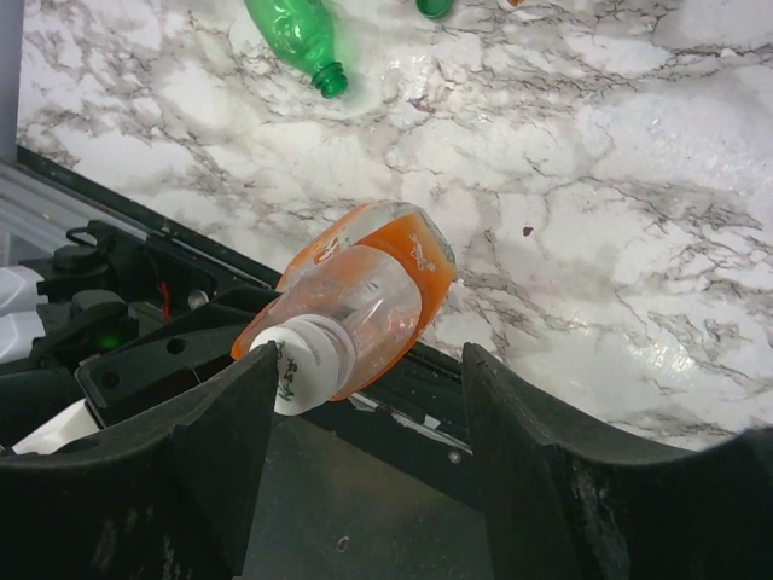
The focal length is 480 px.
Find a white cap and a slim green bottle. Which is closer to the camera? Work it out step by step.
White cap: pixel (309, 363), depth ~ 14.9 cm
Slim green bottle: pixel (296, 27), depth ~ 39.6 cm
Comparison: 14.9 < 39.6
Answer: white cap
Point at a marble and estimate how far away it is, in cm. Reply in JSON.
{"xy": [583, 141], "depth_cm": 38.4}
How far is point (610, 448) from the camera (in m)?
0.067
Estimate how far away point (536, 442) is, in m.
0.072
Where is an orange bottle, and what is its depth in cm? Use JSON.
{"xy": [355, 307], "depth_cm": 18.7}
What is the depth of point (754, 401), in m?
0.380
